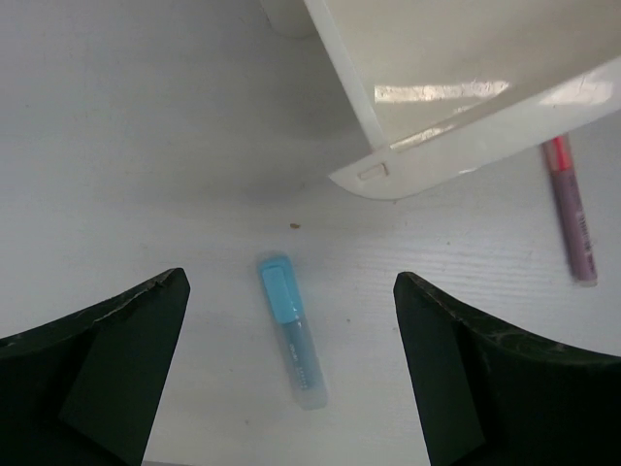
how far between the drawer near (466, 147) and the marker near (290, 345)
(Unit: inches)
8.1

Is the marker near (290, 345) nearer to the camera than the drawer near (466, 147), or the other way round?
drawer

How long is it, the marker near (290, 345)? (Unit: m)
0.126

